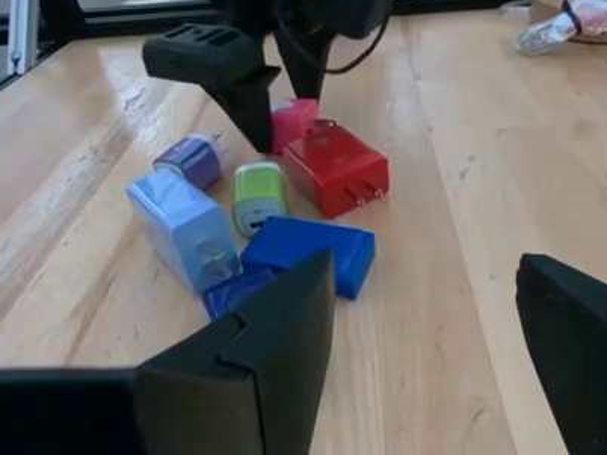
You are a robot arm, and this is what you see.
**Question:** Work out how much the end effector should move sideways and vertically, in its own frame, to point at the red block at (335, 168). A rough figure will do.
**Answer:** 0.04 m left, 0.04 m down

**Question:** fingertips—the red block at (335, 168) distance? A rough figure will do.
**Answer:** 0.19 m

